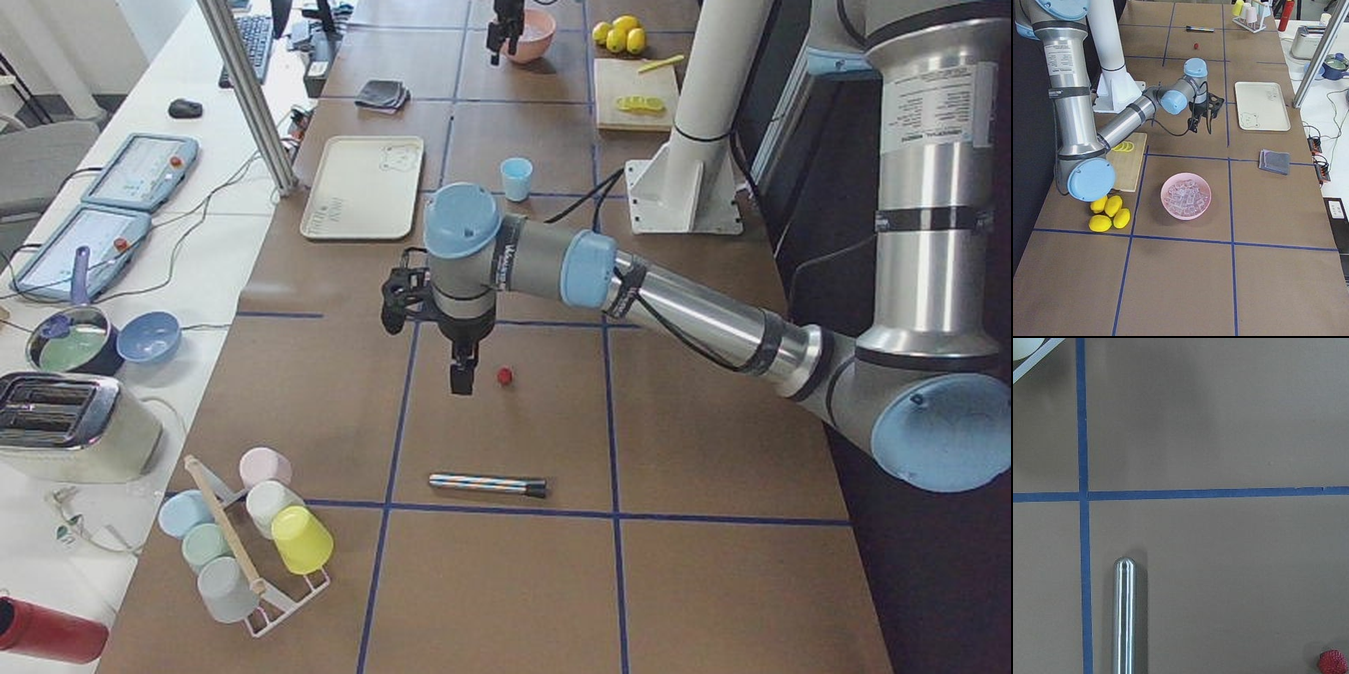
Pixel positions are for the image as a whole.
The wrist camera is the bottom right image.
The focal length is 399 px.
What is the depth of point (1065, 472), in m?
0.43
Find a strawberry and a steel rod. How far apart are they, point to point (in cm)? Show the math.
Strawberry: at (1331, 663), depth ≈ 41.9 cm
Steel rod: at (1122, 656), depth ≈ 40.8 cm
Offset in the image plane ≈ 21.8 cm
Depth offset = 41.9 − 40.8 = 1.1 cm
Total distance = √(offset in the image plane² + depth offset²) = √(21.8² + 1.1²) = 21.8 cm
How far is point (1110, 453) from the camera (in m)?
0.43
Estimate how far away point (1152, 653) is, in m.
0.43
